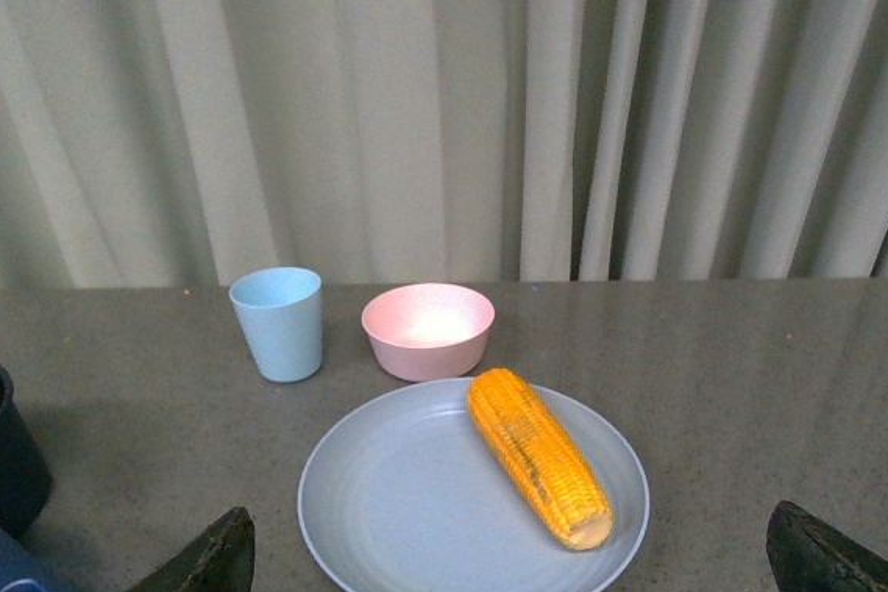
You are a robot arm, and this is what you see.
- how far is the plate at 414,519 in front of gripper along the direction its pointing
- 0.234 meters
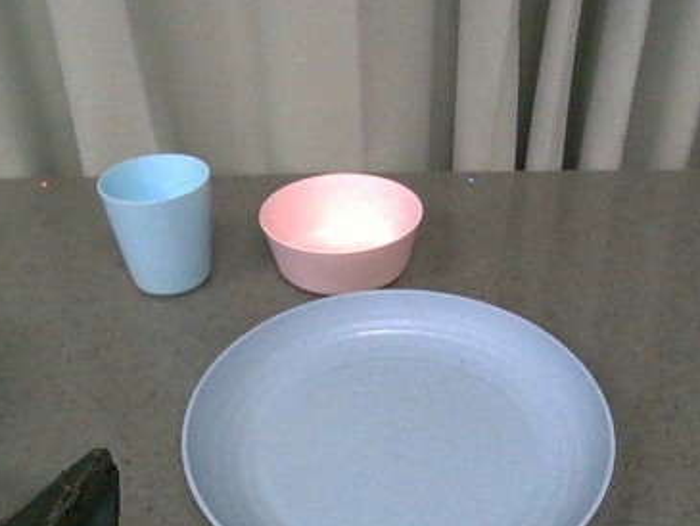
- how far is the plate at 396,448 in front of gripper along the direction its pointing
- 0.243 meters
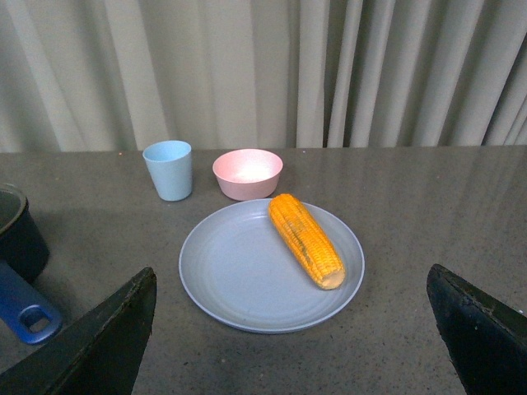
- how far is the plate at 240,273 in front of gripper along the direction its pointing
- 0.234 meters
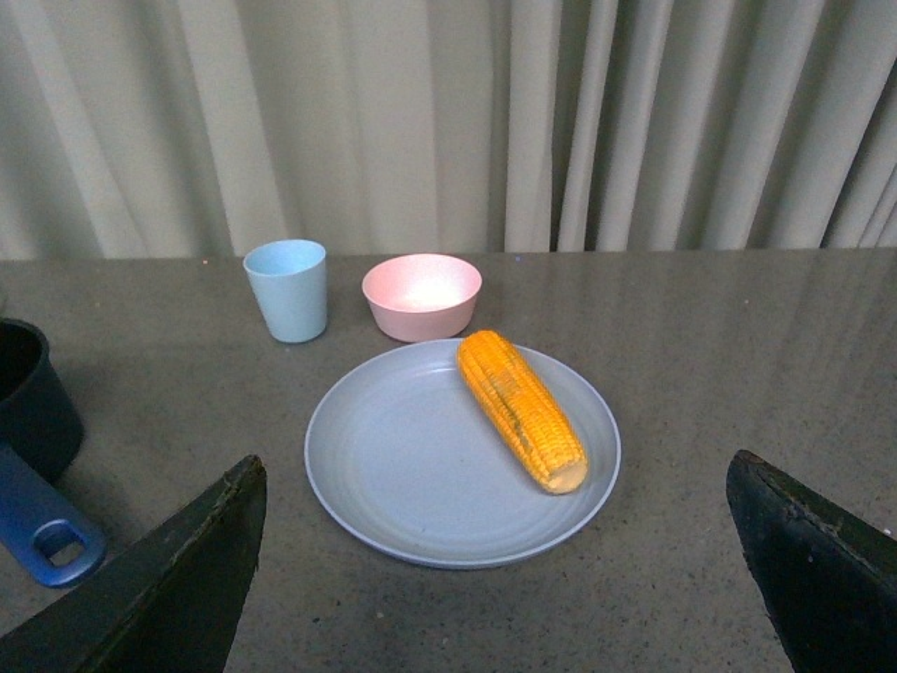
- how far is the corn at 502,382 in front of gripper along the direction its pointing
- 0.273 meters
